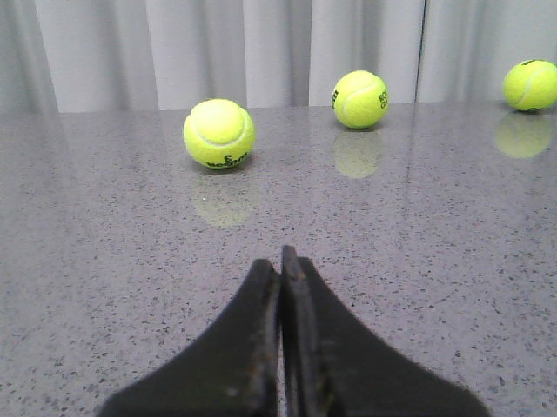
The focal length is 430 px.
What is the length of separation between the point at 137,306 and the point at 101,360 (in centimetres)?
3.8

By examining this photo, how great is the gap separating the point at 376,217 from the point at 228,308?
242 millimetres

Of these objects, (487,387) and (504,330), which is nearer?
(487,387)

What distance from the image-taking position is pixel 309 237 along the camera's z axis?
0.294m

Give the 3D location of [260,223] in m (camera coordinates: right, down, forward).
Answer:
(-0.014, 0.026, 0.315)

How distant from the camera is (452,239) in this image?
0.927 feet

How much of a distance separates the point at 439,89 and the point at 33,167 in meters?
0.540

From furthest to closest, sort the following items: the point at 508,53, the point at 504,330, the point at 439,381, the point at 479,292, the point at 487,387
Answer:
the point at 508,53, the point at 479,292, the point at 504,330, the point at 487,387, the point at 439,381

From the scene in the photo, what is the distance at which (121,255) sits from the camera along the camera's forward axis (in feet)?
0.940

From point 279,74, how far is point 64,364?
0.492 m

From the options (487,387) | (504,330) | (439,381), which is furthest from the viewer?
(504,330)

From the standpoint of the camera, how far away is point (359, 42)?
60.9 cm

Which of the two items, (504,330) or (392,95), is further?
(392,95)

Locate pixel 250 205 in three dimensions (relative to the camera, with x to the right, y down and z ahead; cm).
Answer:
(-2.3, 1.3, 34.4)

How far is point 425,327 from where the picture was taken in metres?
0.213

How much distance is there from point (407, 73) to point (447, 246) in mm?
406

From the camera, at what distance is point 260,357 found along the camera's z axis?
6.8cm

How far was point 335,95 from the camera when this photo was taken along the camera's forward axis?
51.0 cm

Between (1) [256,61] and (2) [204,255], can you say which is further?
(1) [256,61]

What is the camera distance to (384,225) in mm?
304

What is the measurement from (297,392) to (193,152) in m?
0.327

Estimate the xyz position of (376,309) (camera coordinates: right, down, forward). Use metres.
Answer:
(0.051, 0.064, 0.226)

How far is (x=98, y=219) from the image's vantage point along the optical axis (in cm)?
33.7
